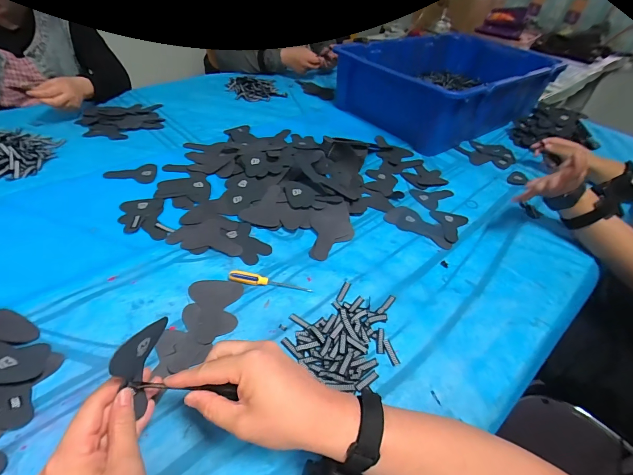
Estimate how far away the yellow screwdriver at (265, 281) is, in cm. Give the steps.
Opposite edges: (228, 274), (312, 291)
True size across the view ≈ 12.8 cm
Size in pixels = √((312 - 228)² + (291 - 274)²) = 86 px
Focal length ≈ 330 px
Distance from the camera = focal length · true size / size in pixels = 330 · 12.8 / 86 = 49.1 cm
